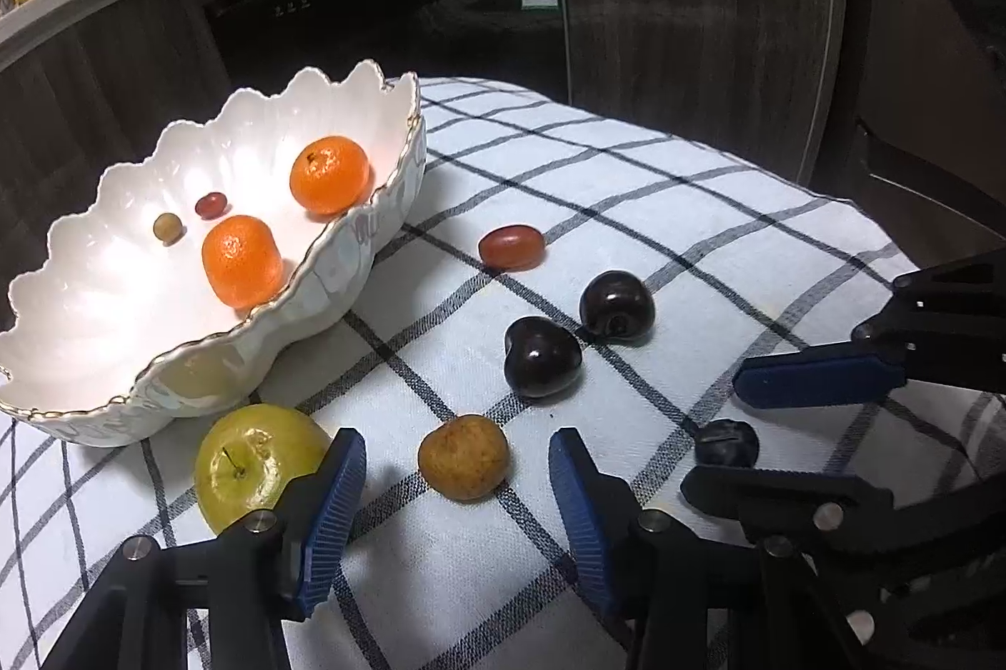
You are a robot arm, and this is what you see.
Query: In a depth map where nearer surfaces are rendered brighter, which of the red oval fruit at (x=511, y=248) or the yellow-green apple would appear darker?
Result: the red oval fruit
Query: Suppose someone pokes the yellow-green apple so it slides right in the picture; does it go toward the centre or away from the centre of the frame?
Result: toward the centre
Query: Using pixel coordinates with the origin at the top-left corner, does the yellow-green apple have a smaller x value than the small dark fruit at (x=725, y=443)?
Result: yes
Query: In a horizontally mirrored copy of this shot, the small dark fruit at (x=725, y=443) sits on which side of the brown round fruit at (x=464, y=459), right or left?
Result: left
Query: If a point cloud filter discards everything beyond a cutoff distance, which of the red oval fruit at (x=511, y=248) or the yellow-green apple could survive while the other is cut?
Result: the yellow-green apple
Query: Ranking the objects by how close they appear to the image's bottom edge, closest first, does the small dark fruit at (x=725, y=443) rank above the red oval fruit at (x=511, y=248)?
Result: yes
